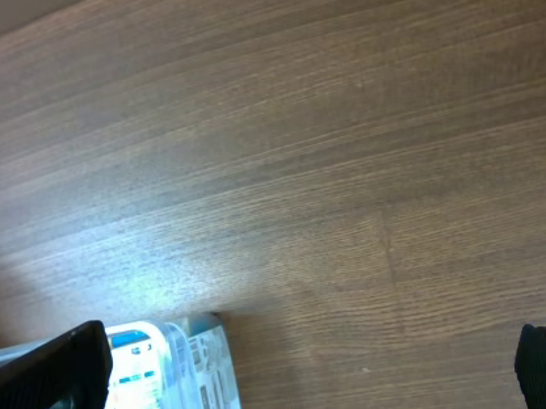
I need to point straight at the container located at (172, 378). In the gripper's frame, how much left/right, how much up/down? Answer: 98 millimetres left, then 152 millimetres down
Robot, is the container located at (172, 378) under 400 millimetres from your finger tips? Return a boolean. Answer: true
